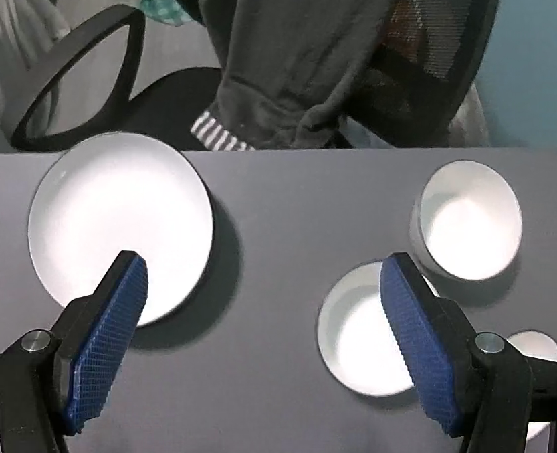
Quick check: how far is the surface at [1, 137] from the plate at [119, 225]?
about 77.3cm
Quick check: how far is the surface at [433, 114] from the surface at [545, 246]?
about 19.5cm
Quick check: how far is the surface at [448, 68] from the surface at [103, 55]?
about 113.6cm
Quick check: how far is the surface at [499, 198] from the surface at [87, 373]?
about 36.9cm
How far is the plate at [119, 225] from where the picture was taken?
about 36.2cm
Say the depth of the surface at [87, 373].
about 7.5cm
